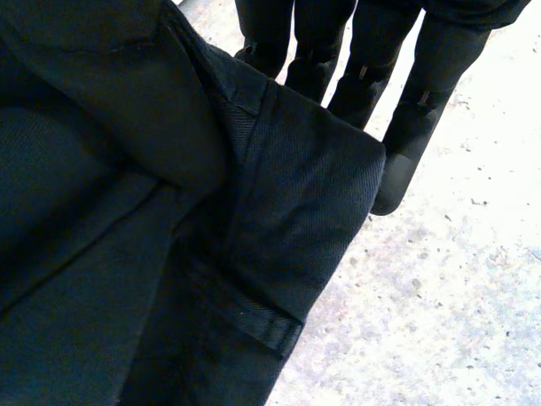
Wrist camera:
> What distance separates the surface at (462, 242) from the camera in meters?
Roughly 0.562 meters.
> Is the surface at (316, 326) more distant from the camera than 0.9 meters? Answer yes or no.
no
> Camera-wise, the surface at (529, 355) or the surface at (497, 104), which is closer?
Pretty sure it's the surface at (529, 355).
